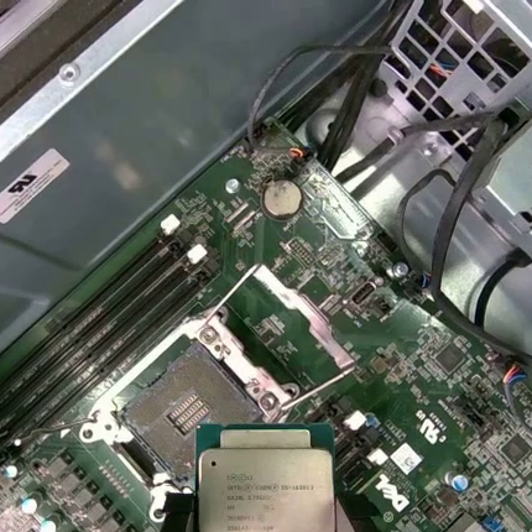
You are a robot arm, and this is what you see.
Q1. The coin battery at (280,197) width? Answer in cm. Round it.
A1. 2 cm.

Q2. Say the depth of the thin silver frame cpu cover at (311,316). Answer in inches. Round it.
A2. 10 in.

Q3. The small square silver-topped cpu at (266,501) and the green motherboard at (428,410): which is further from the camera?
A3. The green motherboard.

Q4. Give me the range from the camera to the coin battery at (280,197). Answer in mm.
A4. 261 mm.

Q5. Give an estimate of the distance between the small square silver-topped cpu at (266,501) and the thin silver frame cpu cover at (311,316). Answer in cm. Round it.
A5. 13 cm.

